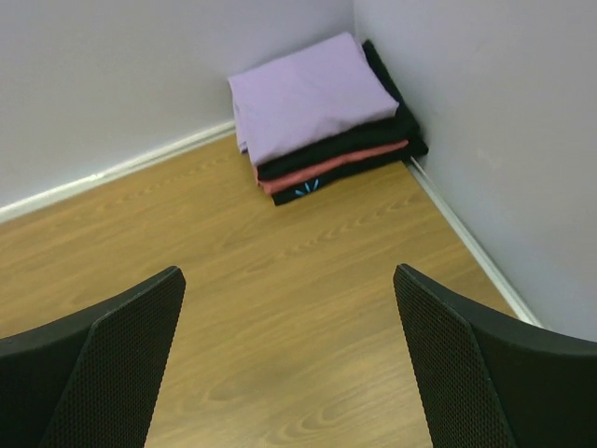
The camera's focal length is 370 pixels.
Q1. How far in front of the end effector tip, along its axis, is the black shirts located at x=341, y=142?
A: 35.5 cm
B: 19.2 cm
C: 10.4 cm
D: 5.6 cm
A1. A

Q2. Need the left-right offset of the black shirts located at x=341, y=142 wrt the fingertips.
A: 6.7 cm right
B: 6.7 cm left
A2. A

